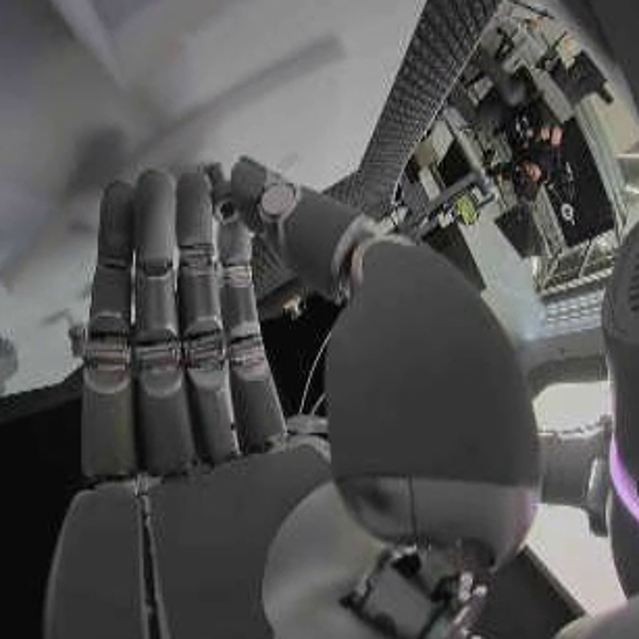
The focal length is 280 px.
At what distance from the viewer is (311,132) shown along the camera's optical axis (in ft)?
0.460

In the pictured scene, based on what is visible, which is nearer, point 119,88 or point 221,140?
point 119,88

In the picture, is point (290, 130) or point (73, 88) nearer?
point (73, 88)

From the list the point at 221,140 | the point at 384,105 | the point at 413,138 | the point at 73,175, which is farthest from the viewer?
the point at 413,138

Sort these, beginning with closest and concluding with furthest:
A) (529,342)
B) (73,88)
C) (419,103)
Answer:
(73,88), (419,103), (529,342)

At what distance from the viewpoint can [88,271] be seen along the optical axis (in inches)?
4.56

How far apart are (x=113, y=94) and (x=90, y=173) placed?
0.095 feet

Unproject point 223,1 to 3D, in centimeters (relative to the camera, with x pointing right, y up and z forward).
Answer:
(-2.4, 6.9, 5.3)

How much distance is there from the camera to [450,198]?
1138 mm

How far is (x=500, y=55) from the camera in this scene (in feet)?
4.694

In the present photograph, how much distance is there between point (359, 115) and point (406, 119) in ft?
0.300

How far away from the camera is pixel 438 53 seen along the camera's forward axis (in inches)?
5.67

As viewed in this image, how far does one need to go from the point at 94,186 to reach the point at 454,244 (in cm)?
133.8

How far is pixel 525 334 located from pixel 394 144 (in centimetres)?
359.0

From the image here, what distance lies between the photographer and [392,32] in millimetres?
101

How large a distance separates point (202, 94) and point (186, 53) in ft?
0.058

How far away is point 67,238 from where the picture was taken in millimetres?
86

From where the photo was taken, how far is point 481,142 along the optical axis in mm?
1992

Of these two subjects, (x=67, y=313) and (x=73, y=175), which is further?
(x=67, y=313)

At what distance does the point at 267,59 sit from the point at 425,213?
47.51 inches

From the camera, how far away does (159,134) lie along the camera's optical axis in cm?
7.9

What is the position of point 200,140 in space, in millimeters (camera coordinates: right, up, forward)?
(-47, 57, 95)

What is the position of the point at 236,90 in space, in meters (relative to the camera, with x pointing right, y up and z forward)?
(-0.029, 0.067, 0.085)
